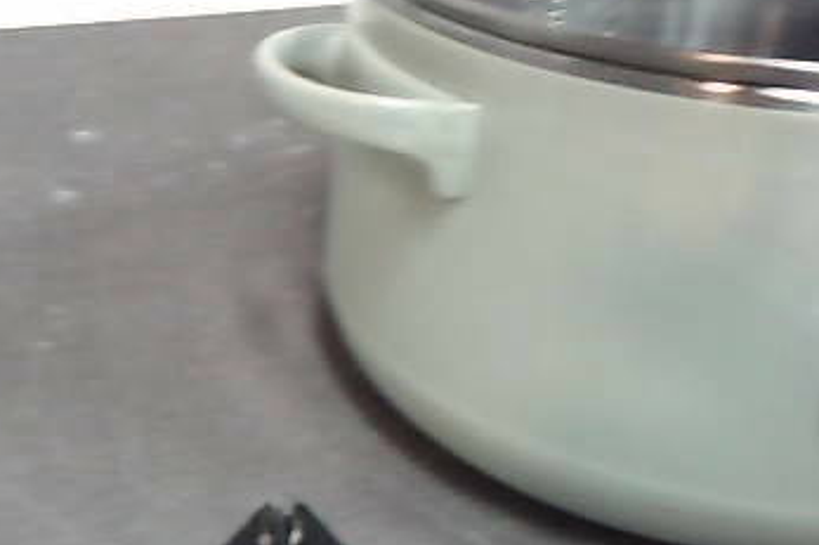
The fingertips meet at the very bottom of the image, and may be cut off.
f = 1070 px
Prompt: Determine the displacement, expressed in the gripper frame, that brings the fingertips to the pot handle.
Response: 3.2 cm to the right; 2.9 cm up; 13.8 cm forward

